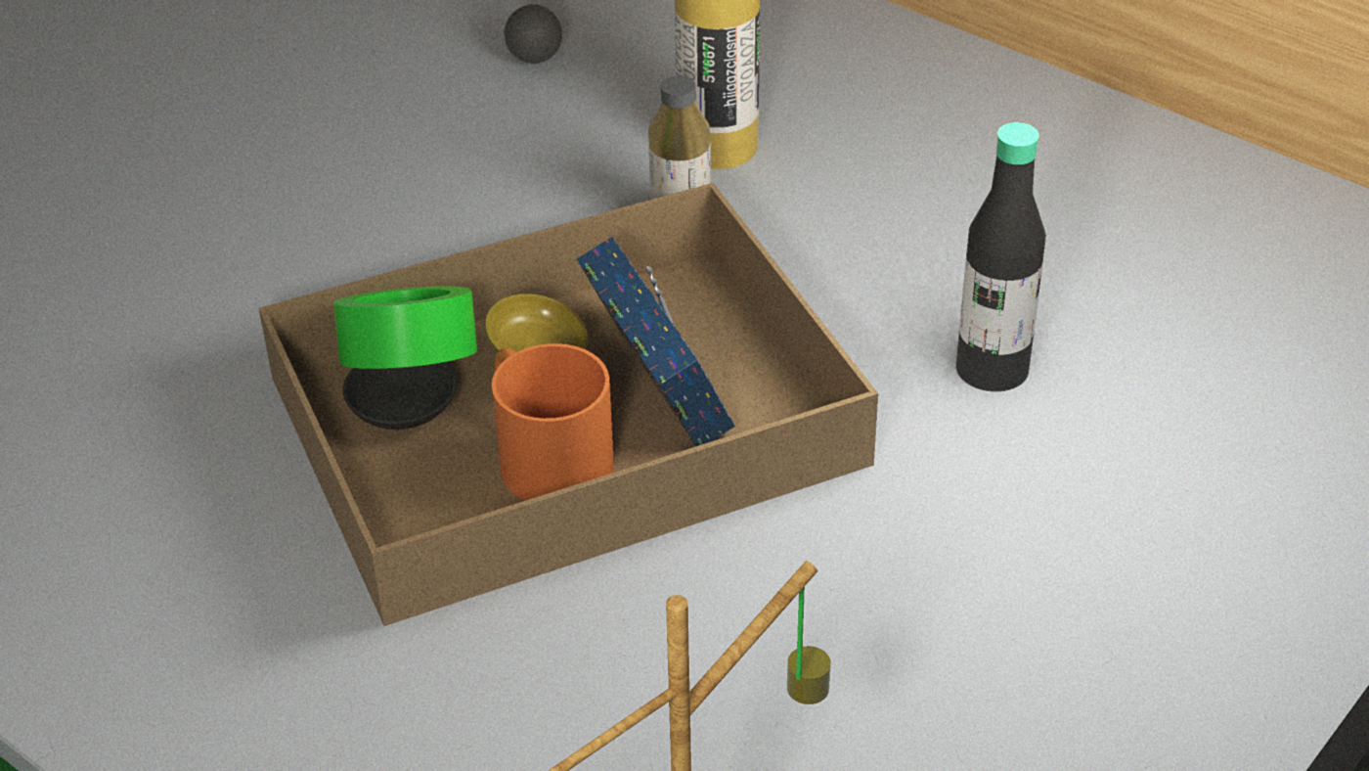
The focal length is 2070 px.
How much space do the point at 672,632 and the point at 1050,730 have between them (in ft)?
1.40

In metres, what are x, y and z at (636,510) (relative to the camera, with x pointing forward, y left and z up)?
(1.533, 0.036, -0.092)

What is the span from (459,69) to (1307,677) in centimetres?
103.0

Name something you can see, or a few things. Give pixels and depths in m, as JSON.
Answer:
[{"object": "box", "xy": [656, 342], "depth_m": 1.591}, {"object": "cap", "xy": [811, 676], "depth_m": 1.229}]

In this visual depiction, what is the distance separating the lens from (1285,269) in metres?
1.79

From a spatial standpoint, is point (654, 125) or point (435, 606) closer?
point (435, 606)

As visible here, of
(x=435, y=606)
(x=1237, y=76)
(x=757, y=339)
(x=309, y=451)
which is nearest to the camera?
(x=435, y=606)

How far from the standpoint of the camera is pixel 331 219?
1866mm

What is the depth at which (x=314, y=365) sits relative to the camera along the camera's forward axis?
1708 millimetres

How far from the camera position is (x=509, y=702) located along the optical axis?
56.79 inches

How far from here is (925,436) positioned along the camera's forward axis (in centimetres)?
163.9

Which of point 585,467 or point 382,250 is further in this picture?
point 382,250

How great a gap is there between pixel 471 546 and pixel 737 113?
573 mm

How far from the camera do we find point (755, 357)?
1710 mm

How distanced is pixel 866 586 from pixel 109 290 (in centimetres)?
72.8

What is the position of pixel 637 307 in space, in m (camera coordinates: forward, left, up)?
(1.621, 0.037, 0.061)

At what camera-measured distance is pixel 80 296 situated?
1.79 meters

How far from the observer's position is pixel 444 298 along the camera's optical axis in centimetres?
159.6
